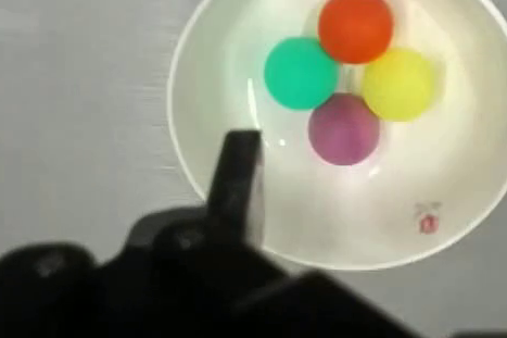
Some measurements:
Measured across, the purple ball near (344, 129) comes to 3.7 cm.
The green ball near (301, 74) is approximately 3.7 cm in width.
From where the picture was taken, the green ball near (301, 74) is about 41.5 cm away.
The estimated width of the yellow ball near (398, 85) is 4.2 cm.
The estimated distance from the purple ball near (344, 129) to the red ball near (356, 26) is 5.9 cm.
